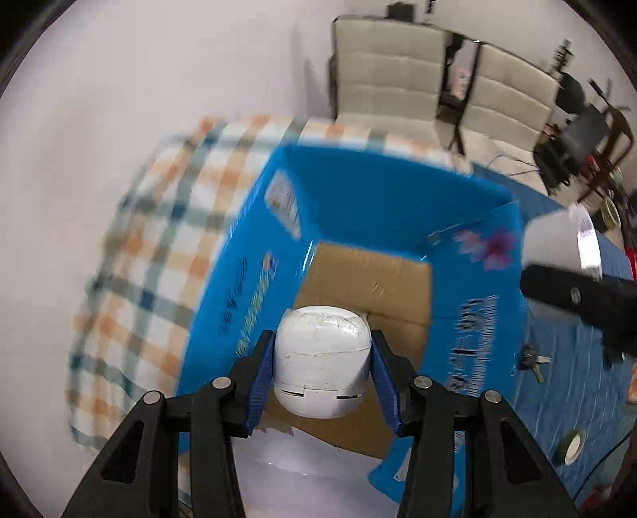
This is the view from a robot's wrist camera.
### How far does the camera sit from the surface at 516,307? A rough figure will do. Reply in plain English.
151 mm.

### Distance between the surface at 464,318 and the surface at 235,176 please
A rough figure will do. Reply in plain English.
About 355 mm apart.

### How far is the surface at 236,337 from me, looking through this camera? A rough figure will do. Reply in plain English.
207 mm.

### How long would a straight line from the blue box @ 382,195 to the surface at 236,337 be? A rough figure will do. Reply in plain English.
~196 mm

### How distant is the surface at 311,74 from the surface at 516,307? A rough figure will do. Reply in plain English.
Looks like 1064 mm.

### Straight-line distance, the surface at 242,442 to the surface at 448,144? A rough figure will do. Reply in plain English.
1180 mm

